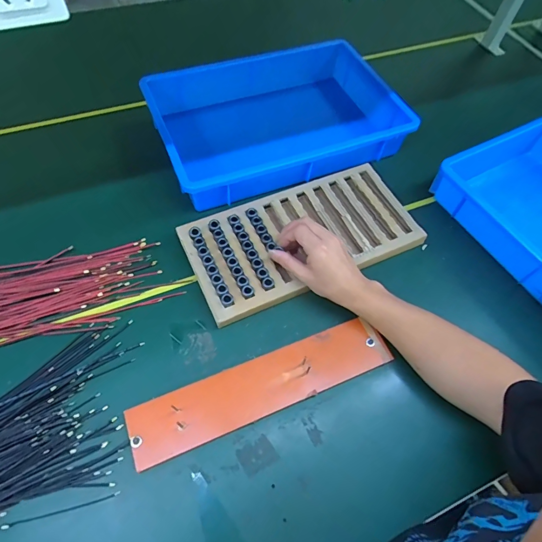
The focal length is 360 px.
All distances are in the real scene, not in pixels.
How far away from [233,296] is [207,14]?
1.15 m

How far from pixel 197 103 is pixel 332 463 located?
2.089 ft

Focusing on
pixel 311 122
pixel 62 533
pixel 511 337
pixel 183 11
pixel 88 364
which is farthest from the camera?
pixel 183 11

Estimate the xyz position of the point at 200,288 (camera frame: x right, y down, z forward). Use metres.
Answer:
(-0.100, 0.025, 0.516)

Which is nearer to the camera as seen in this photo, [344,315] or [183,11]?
[344,315]

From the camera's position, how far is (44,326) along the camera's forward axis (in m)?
0.49

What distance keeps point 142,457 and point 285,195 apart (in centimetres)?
41.5

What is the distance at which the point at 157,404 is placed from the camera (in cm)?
44.0

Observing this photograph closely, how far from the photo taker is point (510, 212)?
25.80 inches

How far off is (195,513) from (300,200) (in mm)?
448

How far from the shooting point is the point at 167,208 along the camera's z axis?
1.926 ft

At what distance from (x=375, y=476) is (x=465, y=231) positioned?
0.40 metres

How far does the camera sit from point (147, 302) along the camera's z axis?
516mm

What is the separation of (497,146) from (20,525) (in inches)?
33.27

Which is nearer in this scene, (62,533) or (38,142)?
(62,533)

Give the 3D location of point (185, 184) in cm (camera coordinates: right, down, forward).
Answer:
(-12.8, -12.8, 54.1)

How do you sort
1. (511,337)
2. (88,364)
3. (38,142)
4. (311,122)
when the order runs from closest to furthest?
(88,364) < (511,337) < (38,142) < (311,122)

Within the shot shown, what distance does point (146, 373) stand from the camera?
0.47m

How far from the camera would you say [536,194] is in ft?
2.13

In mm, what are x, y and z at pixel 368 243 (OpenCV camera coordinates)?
(150, -43, 560)

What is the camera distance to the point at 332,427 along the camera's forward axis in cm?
44.9

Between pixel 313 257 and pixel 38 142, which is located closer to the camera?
pixel 313 257

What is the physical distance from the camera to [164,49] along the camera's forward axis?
49.84 inches
